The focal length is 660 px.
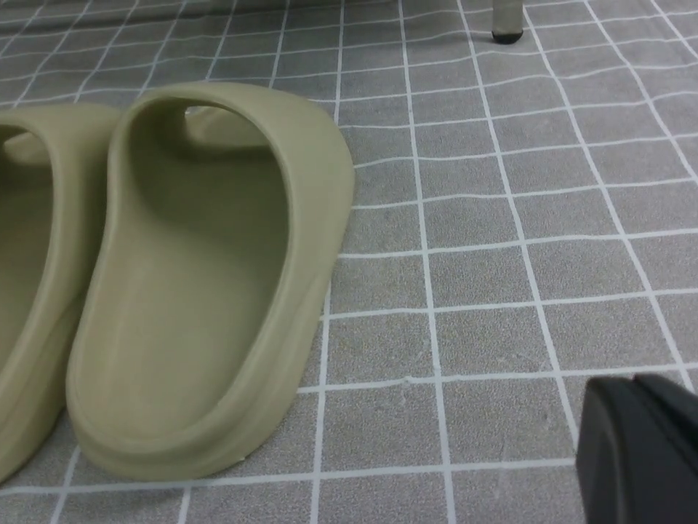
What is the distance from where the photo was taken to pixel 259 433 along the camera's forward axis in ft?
0.833

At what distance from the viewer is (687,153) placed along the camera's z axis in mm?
360

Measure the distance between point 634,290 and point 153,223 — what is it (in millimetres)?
225

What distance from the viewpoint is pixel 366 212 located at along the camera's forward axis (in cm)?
36.6

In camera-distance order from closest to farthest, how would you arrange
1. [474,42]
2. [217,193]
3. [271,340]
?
[271,340] → [217,193] → [474,42]

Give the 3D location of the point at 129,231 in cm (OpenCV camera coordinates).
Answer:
(-10.0, -1.4, 30.5)

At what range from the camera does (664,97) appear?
401 mm

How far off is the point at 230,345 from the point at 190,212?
0.080 m

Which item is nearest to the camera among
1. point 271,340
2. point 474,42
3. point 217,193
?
point 271,340

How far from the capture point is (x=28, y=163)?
0.341 meters

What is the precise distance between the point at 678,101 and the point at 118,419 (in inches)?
14.02

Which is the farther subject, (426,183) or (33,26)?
(33,26)

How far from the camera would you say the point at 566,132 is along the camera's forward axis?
389mm

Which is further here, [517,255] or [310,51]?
[310,51]

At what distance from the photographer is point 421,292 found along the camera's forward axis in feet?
1.034

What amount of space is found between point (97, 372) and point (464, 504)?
0.152 metres

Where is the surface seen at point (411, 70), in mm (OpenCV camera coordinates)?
(45, -137, 475)

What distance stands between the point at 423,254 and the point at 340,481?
0.418 feet

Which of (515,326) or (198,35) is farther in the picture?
(198,35)

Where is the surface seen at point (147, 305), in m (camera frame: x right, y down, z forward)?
(-0.090, 0.019, 0.296)

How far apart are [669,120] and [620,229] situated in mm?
105

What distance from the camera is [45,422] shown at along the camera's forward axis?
26.9 centimetres

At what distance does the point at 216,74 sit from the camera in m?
0.513
